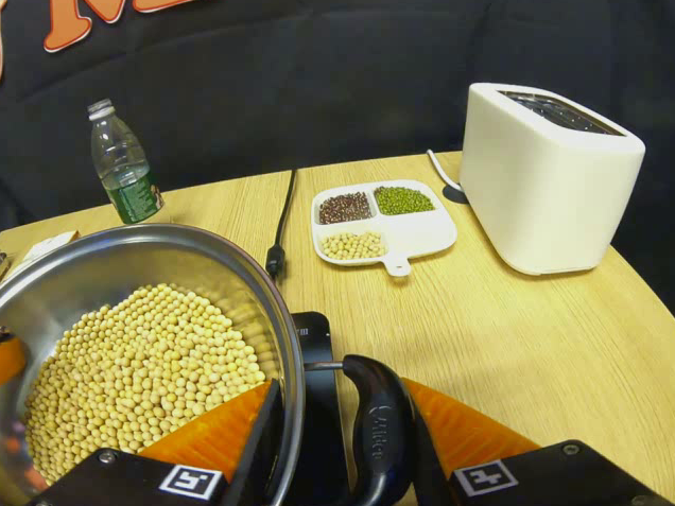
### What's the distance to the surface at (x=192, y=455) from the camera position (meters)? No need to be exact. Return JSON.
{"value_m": 0.07}

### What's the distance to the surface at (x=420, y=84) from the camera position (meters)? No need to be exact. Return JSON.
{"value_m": 0.50}

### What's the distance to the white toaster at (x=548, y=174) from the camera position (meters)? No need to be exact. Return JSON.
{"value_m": 0.21}

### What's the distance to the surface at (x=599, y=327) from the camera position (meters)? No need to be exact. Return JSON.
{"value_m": 0.22}

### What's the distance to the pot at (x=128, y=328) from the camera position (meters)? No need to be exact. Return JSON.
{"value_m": 0.20}

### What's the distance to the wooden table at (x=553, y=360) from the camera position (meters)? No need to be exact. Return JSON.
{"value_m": 0.21}

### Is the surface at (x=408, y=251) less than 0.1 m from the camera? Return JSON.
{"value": false}

